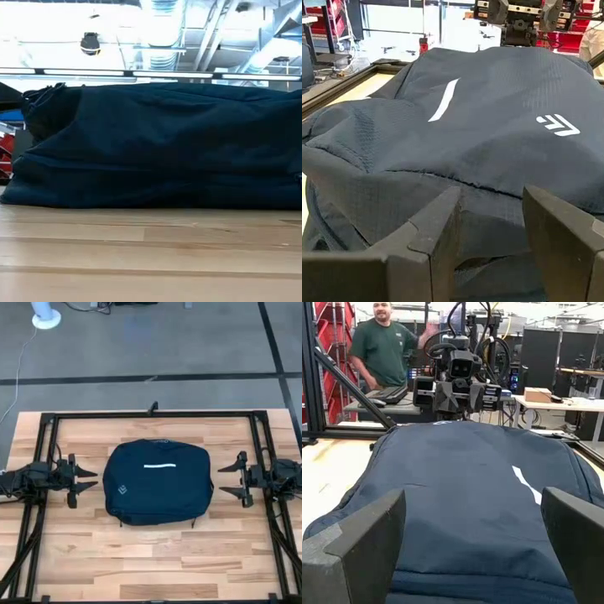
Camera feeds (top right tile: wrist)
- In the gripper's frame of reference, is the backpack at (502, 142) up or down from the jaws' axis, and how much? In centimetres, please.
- Estimate: 0.7 centimetres up.
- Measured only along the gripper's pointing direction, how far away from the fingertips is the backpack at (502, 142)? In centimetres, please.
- 5.4 centimetres.
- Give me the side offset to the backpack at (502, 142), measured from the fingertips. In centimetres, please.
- Probably 0.8 centimetres to the right.
